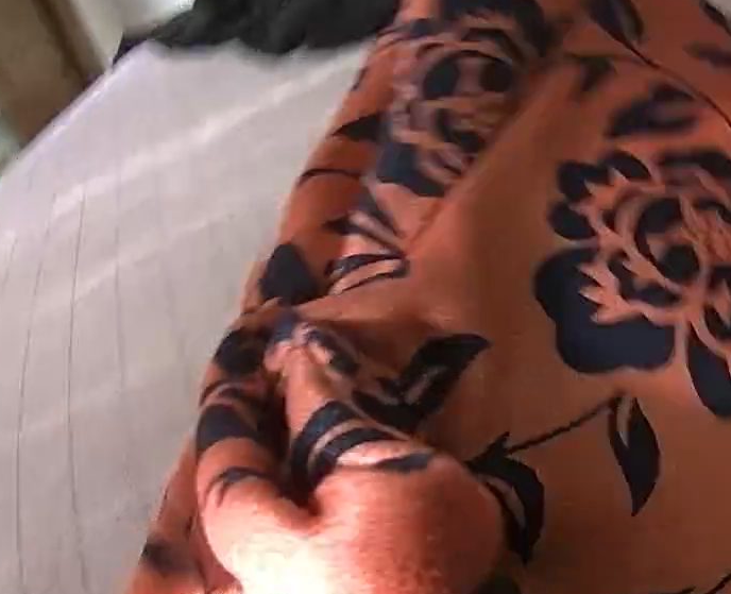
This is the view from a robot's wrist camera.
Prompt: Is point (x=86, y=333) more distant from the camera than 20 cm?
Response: yes

